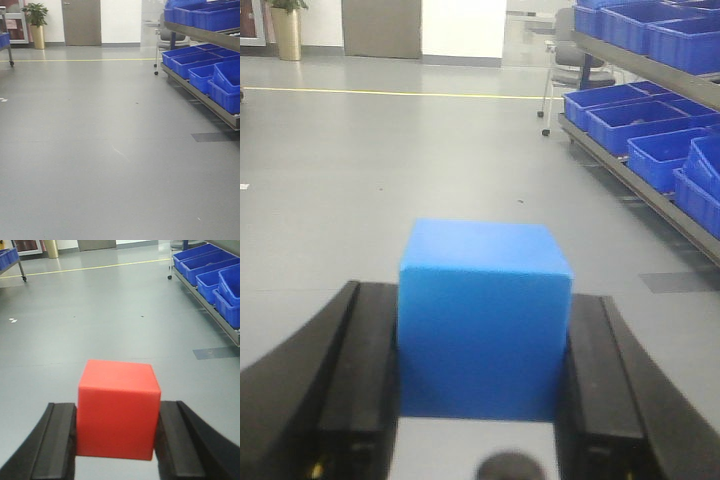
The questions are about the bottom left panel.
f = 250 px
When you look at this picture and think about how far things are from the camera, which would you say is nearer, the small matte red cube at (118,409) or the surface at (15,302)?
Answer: the small matte red cube at (118,409)
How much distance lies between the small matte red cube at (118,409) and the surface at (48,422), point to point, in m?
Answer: around 0.029m
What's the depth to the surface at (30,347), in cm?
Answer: around 215.4cm
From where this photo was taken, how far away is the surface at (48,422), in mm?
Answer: around 103mm
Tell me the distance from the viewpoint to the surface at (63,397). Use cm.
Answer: around 158.6cm
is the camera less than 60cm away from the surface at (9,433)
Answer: no
